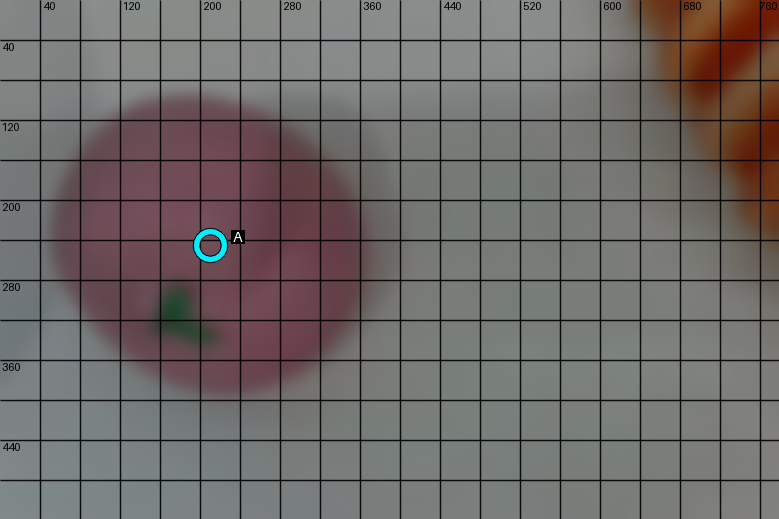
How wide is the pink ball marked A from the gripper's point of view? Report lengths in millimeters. 64 mm.
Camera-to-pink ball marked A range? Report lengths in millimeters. 233 mm.
